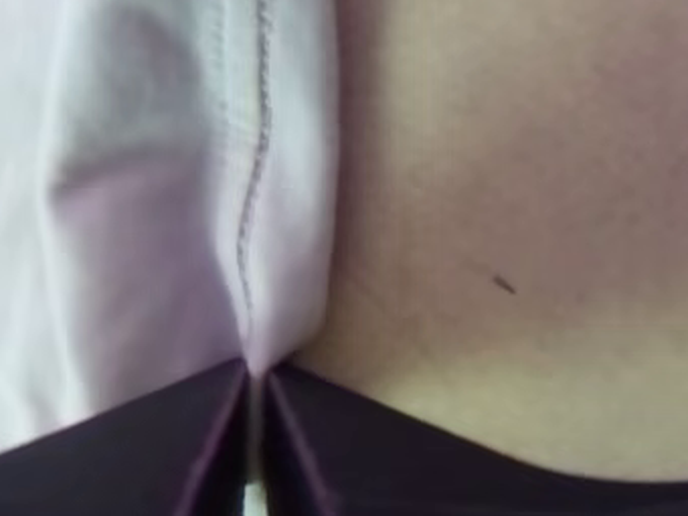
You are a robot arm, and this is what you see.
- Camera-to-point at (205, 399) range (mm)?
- around 84 mm
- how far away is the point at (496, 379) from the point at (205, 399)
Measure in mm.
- around 48 mm
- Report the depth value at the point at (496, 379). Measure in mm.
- around 108 mm
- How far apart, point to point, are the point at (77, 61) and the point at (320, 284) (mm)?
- around 51 mm
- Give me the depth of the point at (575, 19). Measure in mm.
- around 93 mm
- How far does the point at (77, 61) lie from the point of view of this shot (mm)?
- around 100 mm
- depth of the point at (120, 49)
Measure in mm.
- around 99 mm
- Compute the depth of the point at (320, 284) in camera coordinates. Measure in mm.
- around 106 mm
